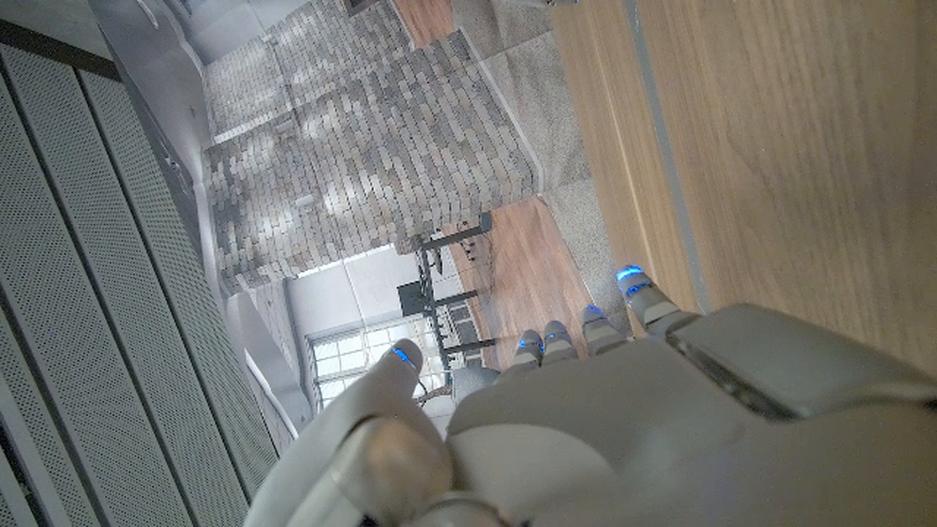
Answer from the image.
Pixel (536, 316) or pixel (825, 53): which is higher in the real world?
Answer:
pixel (536, 316)
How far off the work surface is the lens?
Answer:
0.118 m
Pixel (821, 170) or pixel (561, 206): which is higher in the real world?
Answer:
pixel (561, 206)
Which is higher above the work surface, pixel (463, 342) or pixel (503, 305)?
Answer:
pixel (463, 342)
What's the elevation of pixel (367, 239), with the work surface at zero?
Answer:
0.418 m
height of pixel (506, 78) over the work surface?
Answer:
0.082 m
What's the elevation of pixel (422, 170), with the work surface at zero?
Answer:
0.268 m
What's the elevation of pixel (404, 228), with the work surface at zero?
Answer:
0.338 m
